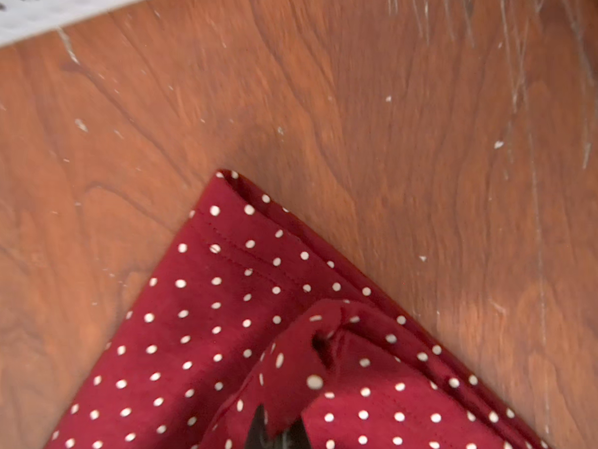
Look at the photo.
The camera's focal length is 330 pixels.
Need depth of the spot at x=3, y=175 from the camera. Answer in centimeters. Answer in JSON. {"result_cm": 14.9}
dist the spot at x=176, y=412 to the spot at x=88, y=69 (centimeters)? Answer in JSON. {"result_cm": 14.3}
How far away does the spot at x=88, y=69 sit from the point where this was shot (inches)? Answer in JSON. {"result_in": 5.6}
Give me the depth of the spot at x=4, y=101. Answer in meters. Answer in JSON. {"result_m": 0.148}
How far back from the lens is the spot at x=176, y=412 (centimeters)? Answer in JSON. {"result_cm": 13.5}
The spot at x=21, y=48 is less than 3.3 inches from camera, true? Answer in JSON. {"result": false}
